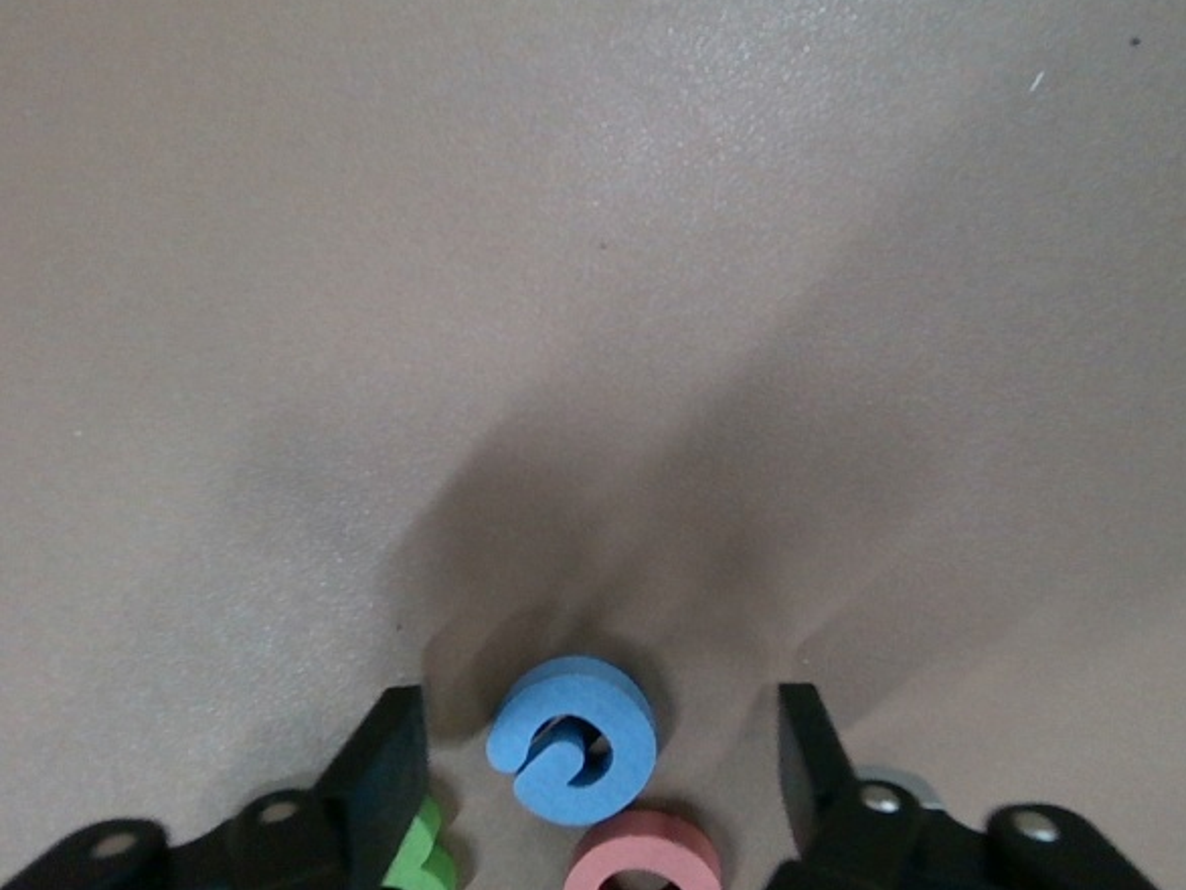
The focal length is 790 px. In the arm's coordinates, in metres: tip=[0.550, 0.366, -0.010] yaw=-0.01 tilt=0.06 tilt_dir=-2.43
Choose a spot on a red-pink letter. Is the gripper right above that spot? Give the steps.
Red-pink letter: pixel (642, 864)
Spot straight below the gripper: (600, 712)
Gap right in the image ≈ 0.009 m
Gap up in the image ≈ -0.027 m
Image right, in the arm's axes = (cos(yaw), sin(yaw)) = (cos(-0.01), sin(-0.01)) = (1.000, -0.010)
Image up, in the arm's axes = (-sin(yaw), cos(yaw)) = (0.010, 1.000)
Move = gap right · image right + gap up · image up = 0.009 · (1.000, -0.010) + (-0.027) · (0.010, 1.000) = (0.009, -0.027) m
Target = tip + move = (0.550, 0.366) + (0.009, -0.027) = (0.559, 0.339) m
Length of the move = √(0.009² + (-0.027)²) = 0.028 m
Lined up (within 0.02 m)? 0.028 ≥ 0.02, so no
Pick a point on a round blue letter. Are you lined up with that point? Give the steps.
Round blue letter: pixel (575, 739)
Spot straight below the gripper: (600, 712)
Gap right in the image ≈ -0.004 m
Gap up in the image ≈ -0.001 m
Image right, in the arm's axes = (cos(yaw), sin(yaw)) = (cos(-0.01), sin(-0.01)) = (1.000, -0.010)
Image up, in the arm's axes = (-sin(yaw), cos(yaw)) = (0.010, 1.000)
Move = gap right · image right + gap up · image up = -0.004 · (1.000, -0.010) + (-0.001) · (0.010, 1.000) = (-0.004, -0.001) m
Target = tip + move = (0.550, 0.366) + (-0.004, -0.001) = (0.546, 0.365) m
Length of the move = √((-0.004)² + (-0.001)²) = 0.004 m
Lined up (within 0.02 m)? 0.004 < 0.02, so yes
